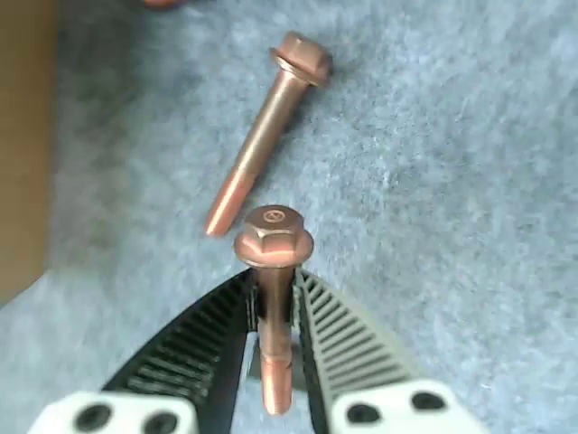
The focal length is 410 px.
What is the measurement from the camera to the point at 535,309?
0.507 ft

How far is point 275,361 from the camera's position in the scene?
0.127 meters

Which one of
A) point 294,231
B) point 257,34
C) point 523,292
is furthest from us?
point 523,292

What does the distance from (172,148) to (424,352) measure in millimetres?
128

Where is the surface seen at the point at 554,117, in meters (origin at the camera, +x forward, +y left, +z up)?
(0.131, -0.085, 0.032)

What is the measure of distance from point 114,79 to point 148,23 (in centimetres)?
2.3

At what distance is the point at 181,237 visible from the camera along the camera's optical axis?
0.162m

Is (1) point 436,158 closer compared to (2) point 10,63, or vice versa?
(2) point 10,63

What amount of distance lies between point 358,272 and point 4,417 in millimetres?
203

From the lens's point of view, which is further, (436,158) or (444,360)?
(444,360)

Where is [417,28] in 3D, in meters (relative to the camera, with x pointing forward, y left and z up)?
(0.126, -0.040, 0.058)

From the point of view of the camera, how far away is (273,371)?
129 mm

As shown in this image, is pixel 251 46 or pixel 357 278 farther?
pixel 357 278

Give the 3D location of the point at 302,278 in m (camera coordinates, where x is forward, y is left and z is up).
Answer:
(0.120, -0.004, -0.018)

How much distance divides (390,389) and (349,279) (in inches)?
3.23

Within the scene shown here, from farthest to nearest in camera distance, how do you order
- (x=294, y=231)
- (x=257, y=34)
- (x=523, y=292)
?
(x=523, y=292)
(x=257, y=34)
(x=294, y=231)

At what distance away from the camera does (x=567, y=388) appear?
16.5cm

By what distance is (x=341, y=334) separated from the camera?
0.323ft

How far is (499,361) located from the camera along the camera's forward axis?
165 millimetres

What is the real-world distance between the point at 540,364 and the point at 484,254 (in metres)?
0.055

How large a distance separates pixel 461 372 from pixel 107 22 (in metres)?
0.186

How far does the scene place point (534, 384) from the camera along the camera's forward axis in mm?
166

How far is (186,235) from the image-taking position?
0.161 meters
